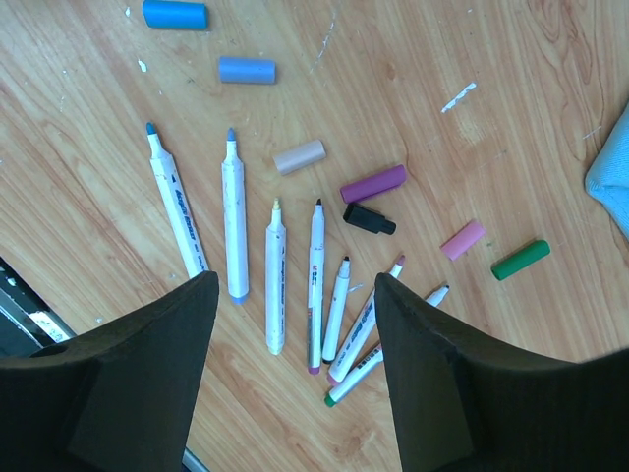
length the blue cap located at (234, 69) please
3.0 centimetres

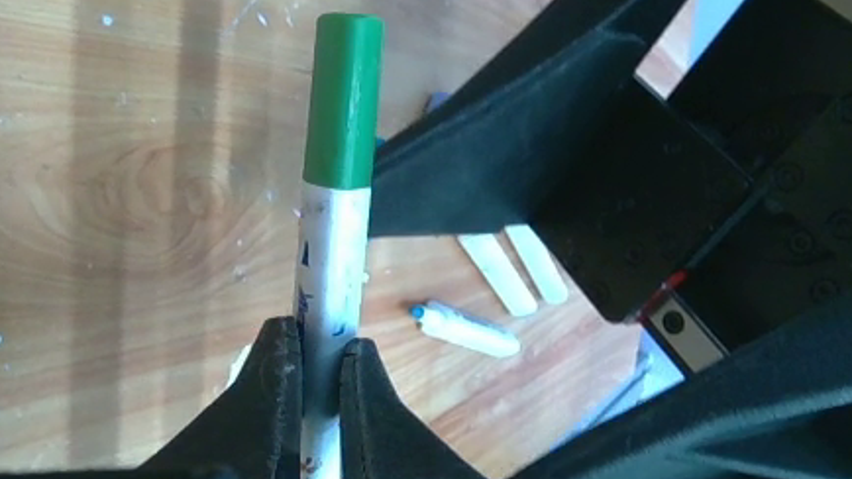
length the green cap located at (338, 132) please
2.9 centimetres

